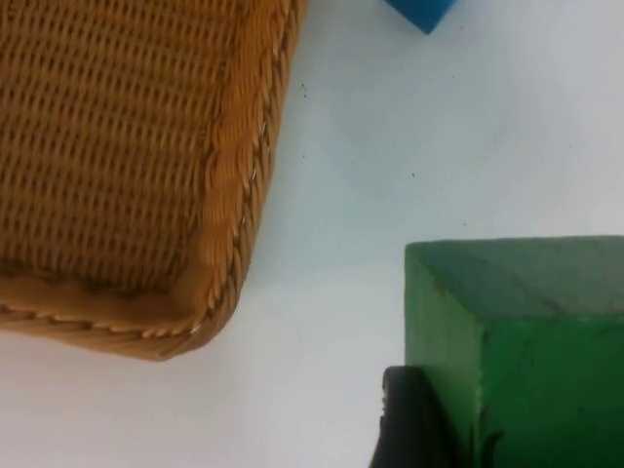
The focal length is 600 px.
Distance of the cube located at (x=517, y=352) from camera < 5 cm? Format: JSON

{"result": false}

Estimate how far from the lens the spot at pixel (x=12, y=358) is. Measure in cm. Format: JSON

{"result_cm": 31.2}

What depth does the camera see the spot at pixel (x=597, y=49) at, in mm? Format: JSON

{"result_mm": 449}

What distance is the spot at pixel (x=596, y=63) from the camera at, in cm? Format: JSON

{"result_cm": 44.5}

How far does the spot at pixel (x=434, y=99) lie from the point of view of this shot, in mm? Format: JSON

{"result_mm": 406}

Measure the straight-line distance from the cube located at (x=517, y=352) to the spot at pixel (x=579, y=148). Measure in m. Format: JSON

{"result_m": 0.384}

